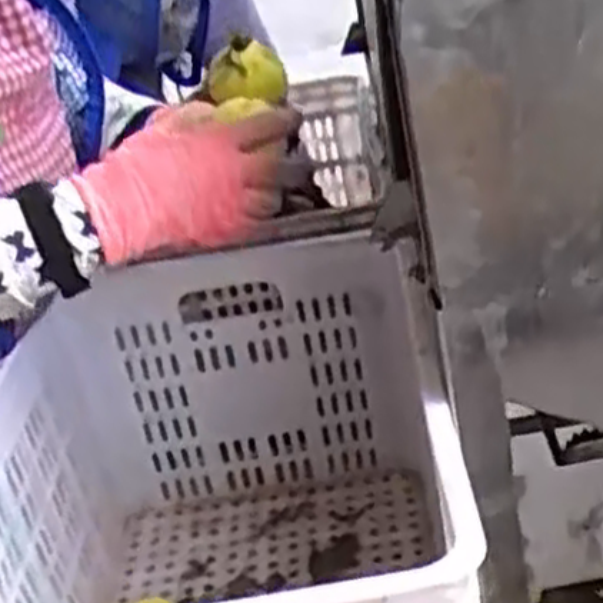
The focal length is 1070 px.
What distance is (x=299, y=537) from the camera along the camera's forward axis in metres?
1.085

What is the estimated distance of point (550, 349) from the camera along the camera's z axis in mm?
736

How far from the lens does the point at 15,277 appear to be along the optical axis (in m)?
0.767

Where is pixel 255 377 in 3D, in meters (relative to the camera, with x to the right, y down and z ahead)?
(-0.046, 0.079, 1.109)

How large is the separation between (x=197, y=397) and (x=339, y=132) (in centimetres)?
54.5

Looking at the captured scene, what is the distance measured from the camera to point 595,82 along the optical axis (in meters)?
0.667

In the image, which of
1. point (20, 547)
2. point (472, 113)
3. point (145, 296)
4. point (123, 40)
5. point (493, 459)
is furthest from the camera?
point (123, 40)

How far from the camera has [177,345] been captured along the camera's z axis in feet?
3.567

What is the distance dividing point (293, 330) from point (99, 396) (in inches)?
7.85

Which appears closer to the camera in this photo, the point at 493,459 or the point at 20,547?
the point at 493,459

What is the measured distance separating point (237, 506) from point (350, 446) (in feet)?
0.453

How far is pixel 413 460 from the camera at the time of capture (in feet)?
3.642

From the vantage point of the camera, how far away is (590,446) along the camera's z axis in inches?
33.03

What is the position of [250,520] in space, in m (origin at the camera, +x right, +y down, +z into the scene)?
(-0.054, 0.234, 1.144)

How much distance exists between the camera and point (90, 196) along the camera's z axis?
2.567 ft

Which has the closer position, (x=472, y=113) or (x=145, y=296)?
(x=472, y=113)

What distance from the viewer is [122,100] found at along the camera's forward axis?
100.7 centimetres

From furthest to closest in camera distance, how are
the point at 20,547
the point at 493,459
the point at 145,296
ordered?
the point at 145,296, the point at 20,547, the point at 493,459

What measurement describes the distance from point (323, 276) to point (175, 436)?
233 millimetres

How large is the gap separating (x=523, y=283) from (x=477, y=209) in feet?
0.237

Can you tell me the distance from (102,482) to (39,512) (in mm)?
171

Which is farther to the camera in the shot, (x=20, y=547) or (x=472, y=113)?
(x=20, y=547)

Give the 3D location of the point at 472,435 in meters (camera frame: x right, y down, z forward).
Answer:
(0.123, 0.097, 0.768)
